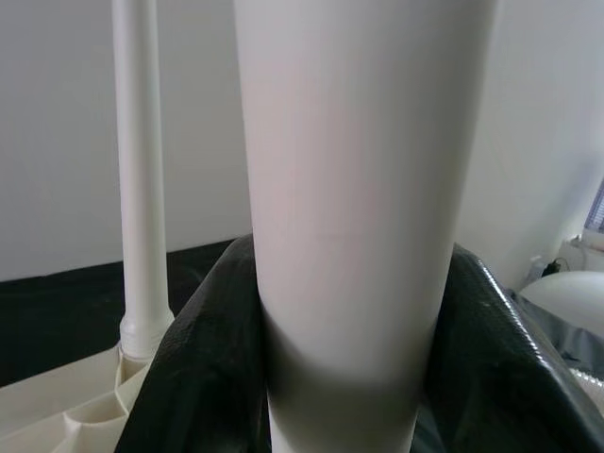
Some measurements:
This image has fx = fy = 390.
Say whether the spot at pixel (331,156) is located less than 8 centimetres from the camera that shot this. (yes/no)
Yes.
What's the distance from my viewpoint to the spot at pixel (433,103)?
5.2 centimetres.
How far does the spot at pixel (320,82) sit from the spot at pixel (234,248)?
3.8 centimetres.
